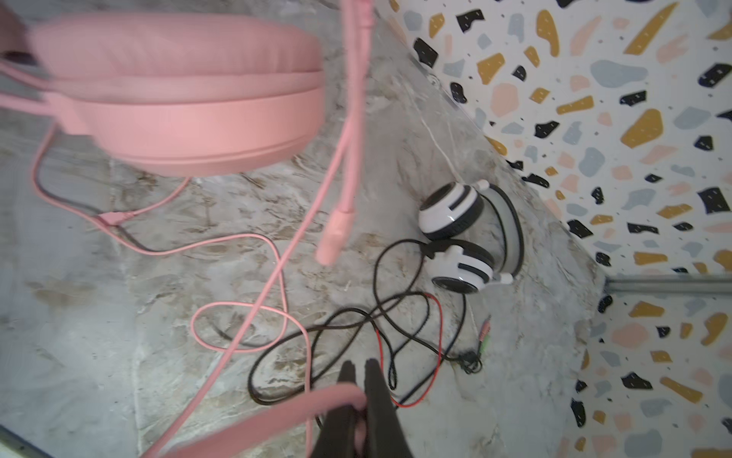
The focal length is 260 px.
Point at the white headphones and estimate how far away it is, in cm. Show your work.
Position in the image: (456, 214)
Edge pixels: (464, 184), (478, 290)
Size in pixels = √((478 − 464)² + (290 − 184)²) = 107 px
Actual size ≈ 14.6 cm
Distance = focal length × actual size ÷ size in pixels = 260 × 14.6 ÷ 107 = 35.5 cm
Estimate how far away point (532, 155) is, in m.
0.534
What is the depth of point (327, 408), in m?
0.071
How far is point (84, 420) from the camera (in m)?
0.266
